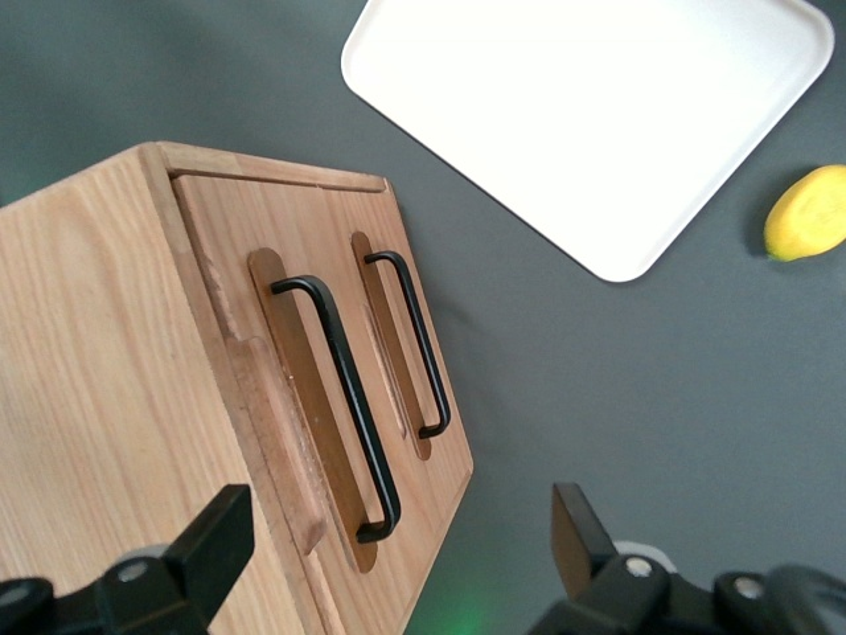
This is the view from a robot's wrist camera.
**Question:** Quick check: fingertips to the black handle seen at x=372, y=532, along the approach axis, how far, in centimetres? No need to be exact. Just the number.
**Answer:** 14

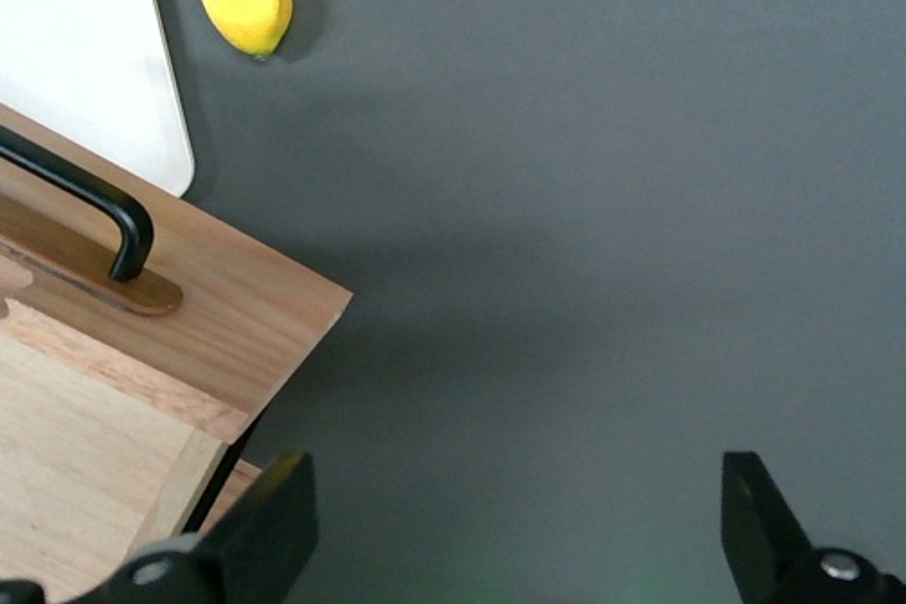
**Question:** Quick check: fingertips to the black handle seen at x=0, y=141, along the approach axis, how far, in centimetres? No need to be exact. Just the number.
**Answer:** 10

